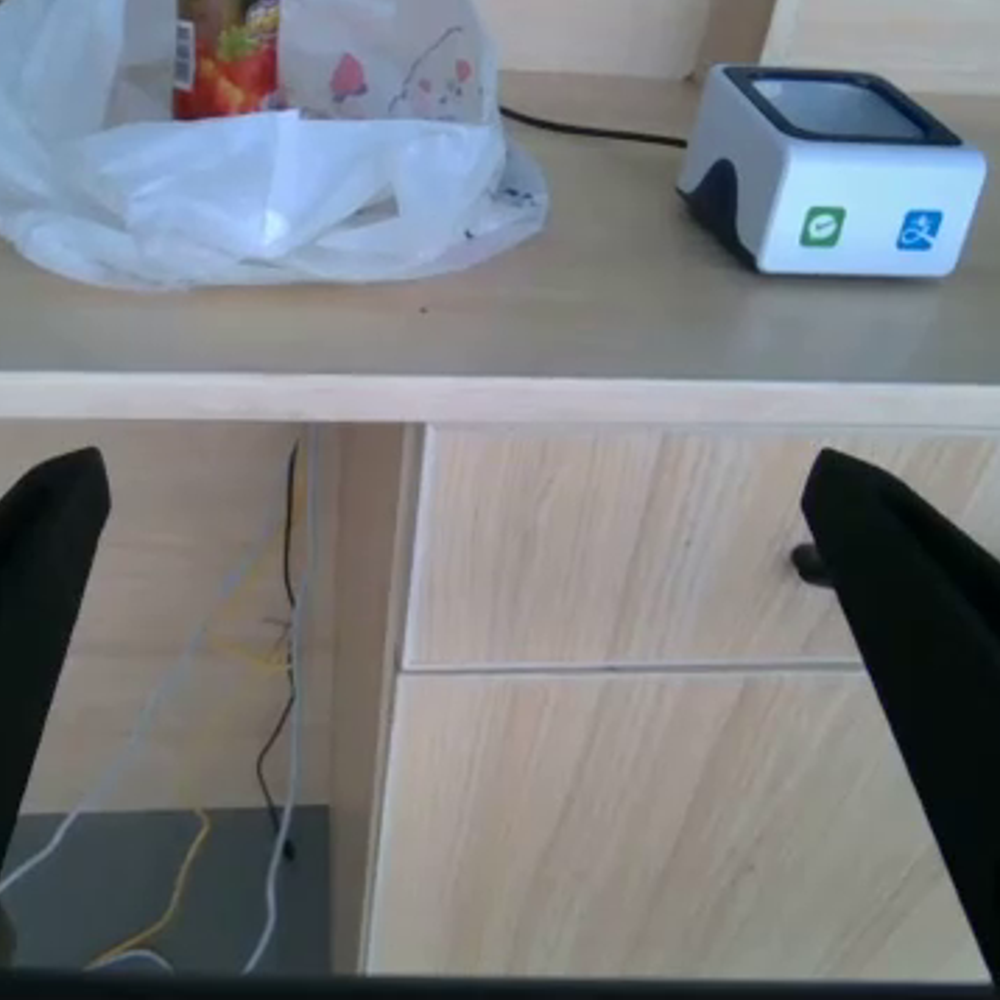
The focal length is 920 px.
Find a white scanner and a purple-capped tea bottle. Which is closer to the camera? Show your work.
White scanner: at (819, 177), depth: about 38.1 cm
Purple-capped tea bottle: at (227, 51), depth: about 45.8 cm
Compare the depths: 38.1 < 45.8
Answer: white scanner
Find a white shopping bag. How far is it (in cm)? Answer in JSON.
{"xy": [227, 188], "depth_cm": 27.7}
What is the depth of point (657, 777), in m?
0.473
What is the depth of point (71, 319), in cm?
33.0
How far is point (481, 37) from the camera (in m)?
0.416
